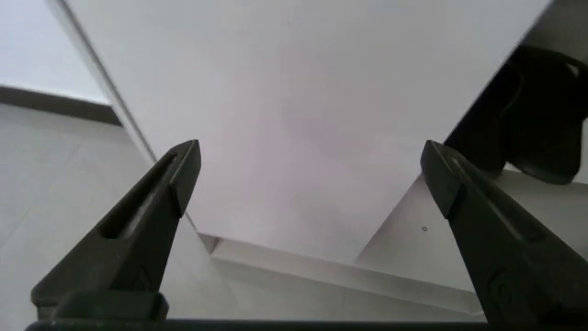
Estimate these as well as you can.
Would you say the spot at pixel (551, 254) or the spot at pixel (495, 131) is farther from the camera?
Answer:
the spot at pixel (495, 131)
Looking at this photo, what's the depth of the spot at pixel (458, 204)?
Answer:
3.9 inches
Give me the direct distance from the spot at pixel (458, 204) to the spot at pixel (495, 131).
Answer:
10.0 inches
